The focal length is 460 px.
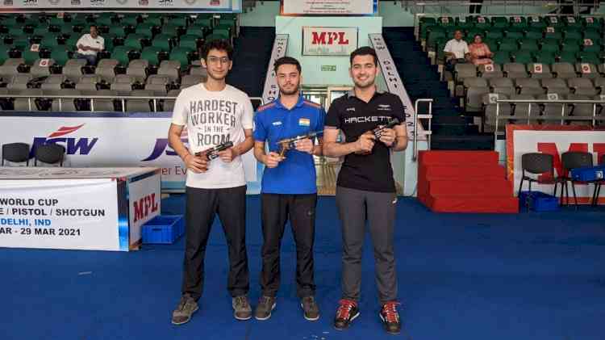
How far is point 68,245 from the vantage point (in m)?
4.32

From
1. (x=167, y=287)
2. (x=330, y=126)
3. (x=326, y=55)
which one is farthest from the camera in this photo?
(x=326, y=55)

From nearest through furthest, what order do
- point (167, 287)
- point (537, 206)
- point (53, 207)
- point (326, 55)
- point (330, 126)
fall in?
point (330, 126) < point (167, 287) < point (53, 207) < point (537, 206) < point (326, 55)

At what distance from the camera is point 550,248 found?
450 centimetres

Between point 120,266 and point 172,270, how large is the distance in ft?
1.49

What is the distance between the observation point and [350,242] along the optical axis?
2.80 metres

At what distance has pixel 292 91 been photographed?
9.03ft

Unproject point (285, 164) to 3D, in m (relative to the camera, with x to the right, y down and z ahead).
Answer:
(-0.10, -0.03, 2.86)

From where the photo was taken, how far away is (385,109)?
8.68ft

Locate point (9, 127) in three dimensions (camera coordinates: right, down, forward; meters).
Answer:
(-4.34, -0.63, 6.86)

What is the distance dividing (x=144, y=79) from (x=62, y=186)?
15.7 ft

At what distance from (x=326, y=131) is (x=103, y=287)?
2030 mm

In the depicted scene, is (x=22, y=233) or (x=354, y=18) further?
(x=354, y=18)

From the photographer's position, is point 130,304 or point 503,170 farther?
point 503,170

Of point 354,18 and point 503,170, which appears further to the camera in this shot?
point 354,18

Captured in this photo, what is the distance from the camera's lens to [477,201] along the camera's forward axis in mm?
6051

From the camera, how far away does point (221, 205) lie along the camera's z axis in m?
2.87

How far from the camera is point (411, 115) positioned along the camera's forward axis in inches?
279

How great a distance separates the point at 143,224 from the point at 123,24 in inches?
338

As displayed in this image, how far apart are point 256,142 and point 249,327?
112 centimetres

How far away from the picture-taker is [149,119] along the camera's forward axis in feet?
22.6

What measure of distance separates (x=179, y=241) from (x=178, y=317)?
1.86 m

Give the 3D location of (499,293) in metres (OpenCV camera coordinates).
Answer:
(1.43, 0.89, 3.35)
